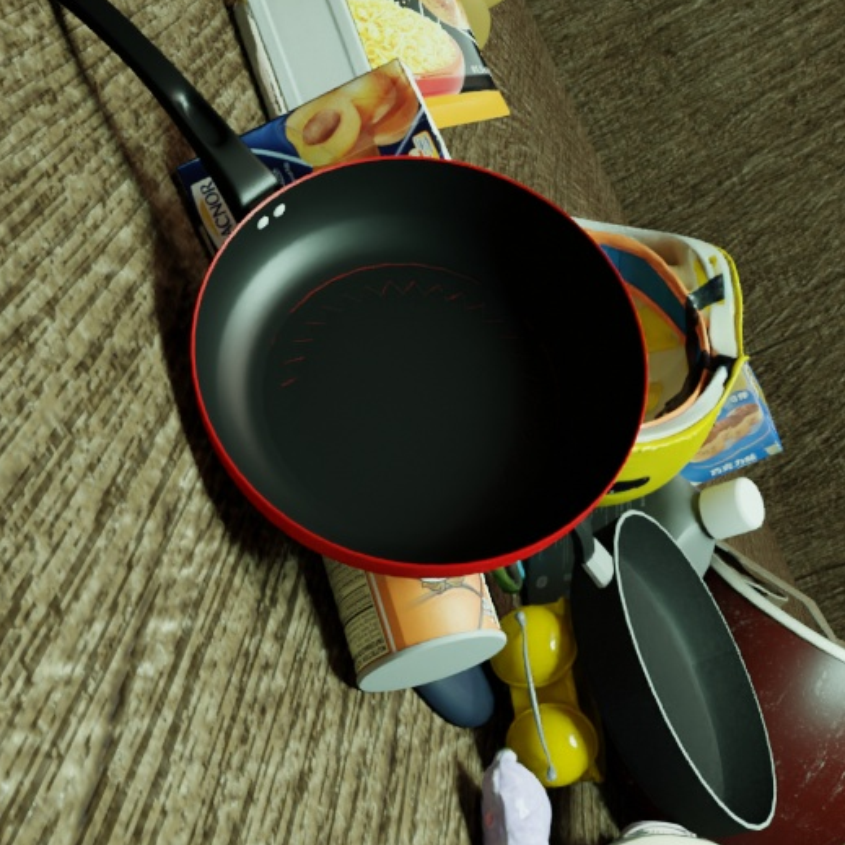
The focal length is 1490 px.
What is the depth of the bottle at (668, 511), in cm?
105.4
